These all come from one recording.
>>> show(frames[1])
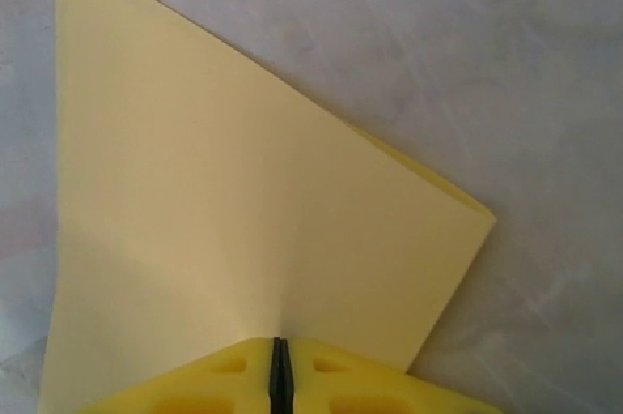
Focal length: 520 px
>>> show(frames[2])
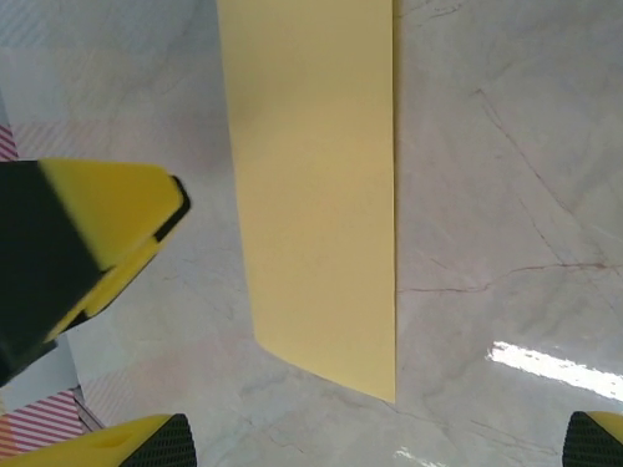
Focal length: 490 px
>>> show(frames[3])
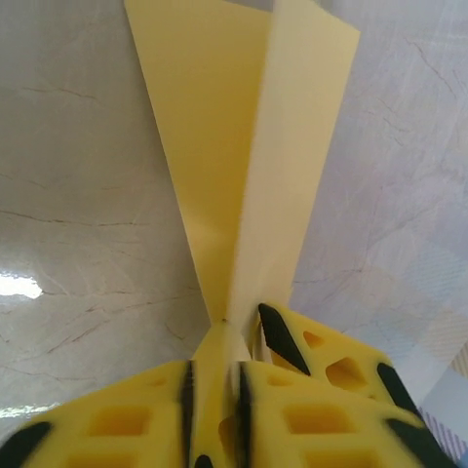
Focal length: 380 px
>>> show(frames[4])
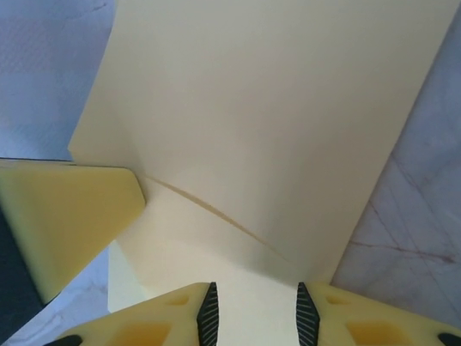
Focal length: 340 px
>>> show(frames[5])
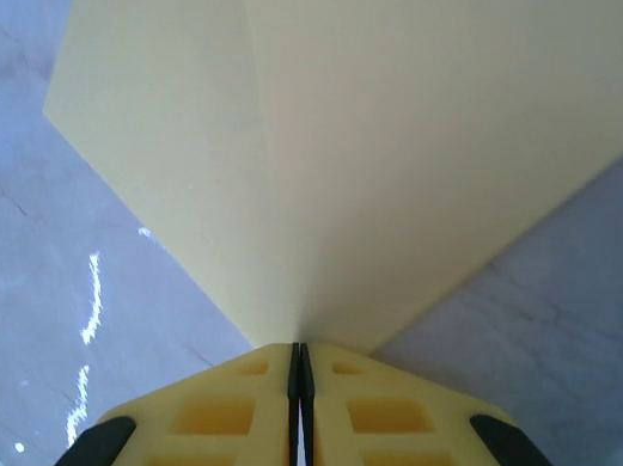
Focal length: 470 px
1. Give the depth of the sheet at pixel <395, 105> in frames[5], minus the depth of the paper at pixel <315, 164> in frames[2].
-12.5 cm
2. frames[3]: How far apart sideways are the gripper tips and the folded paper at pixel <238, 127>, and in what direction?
right by 0.7 cm
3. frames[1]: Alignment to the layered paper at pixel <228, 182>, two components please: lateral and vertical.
left by 1.0 cm, up by 3.1 cm
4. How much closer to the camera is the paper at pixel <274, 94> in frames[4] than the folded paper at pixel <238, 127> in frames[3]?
3.2 cm
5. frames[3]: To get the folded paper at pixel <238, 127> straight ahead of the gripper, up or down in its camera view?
up
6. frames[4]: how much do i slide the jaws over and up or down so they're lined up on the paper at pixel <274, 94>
right by 0.4 cm, up by 5.3 cm
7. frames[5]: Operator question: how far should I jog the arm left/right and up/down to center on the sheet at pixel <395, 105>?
right by 1.4 cm, up by 5.3 cm
